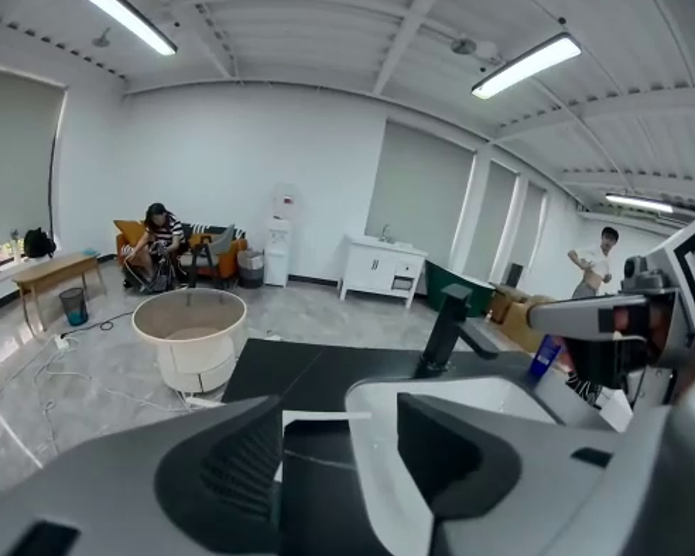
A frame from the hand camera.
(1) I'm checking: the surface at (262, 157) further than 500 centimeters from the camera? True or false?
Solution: false
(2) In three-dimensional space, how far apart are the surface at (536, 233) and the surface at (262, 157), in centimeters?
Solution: approx. 469.6 centimeters
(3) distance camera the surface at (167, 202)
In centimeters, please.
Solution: approx. 231.6 centimeters
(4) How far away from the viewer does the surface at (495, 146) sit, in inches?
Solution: approx. 105.7 inches
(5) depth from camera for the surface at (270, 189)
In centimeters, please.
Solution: approx. 252.5 centimeters
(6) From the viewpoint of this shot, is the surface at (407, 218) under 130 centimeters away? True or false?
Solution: false
